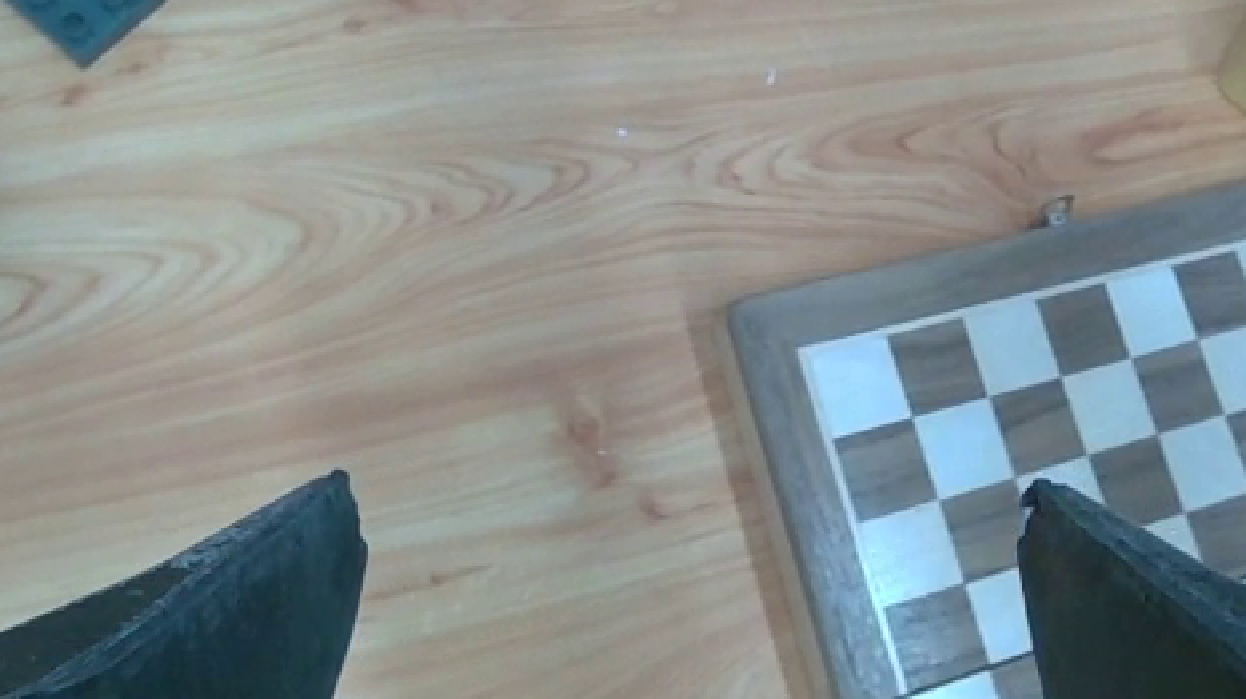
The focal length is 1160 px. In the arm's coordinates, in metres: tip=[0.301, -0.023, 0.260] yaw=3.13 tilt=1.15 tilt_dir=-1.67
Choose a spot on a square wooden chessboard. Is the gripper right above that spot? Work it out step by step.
Square wooden chessboard: at (1177, 356)
Where the gripper would land: (547, 601)
Gap right in the picture ≈ 0.229 m
Gap up in the picture ≈ 0.094 m
Picture right, in the arm's axes = (cos(yaw), sin(yaw)) = (cos(3.13), sin(3.13)) = (-1.000, 0.012)
Picture up, in the arm's axes = (-sin(yaw), cos(yaw)) = (-0.012, -1.000)
Move = gap right × picture right + gap up × picture up = 0.229 × (-1.000, 0.012) + 0.094 × (-0.012, -1.000) = (-0.230, -0.091) m
New position = tip + move = (0.301, -0.023) + (-0.230, -0.091) = (0.071, -0.114) m
Distance to move = √((-0.230)² + (-0.091)²) = 0.247 m
Lined up (within 0.02 m)? 0.247 ≥ 0.02, so no
